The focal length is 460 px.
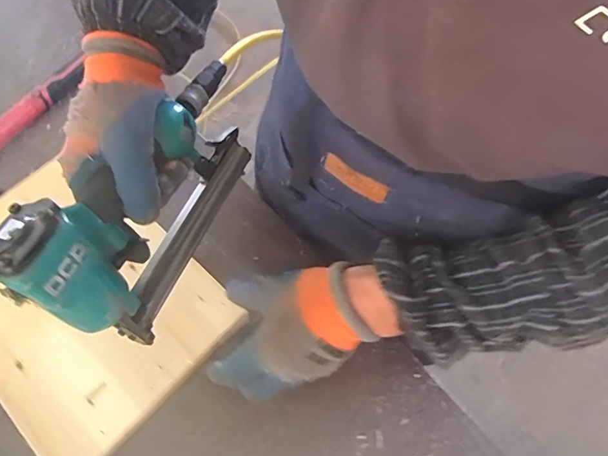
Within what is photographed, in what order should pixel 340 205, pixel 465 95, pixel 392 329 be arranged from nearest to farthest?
pixel 465 95 → pixel 392 329 → pixel 340 205

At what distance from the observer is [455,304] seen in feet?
1.18

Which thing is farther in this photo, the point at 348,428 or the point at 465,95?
the point at 348,428

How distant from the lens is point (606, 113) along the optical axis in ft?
0.81

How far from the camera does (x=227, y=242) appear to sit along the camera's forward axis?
53.1cm

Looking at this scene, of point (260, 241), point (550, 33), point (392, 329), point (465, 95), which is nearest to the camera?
point (550, 33)

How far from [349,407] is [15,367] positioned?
13.05 inches

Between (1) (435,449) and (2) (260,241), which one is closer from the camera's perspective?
(1) (435,449)

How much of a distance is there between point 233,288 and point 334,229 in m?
0.14

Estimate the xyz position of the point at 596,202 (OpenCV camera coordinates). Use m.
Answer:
(0.189, -0.017, 0.335)

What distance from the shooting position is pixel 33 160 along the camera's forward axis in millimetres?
564

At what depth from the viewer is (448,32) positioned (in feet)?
0.80

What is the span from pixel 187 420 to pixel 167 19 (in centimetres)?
36.5

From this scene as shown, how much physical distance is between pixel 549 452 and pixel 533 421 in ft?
0.26

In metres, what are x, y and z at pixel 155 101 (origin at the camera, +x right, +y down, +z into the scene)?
(-0.116, -0.099, 0.345)

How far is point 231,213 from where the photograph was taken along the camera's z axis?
547mm

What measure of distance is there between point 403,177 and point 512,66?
15.2 centimetres

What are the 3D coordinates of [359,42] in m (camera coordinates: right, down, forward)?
(0.032, -0.113, 0.287)

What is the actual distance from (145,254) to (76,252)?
8.4cm

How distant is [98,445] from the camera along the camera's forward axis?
1.317 ft

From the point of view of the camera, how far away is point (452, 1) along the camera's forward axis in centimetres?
23.2

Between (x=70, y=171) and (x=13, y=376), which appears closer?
(x=70, y=171)

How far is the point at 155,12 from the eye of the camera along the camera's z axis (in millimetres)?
337
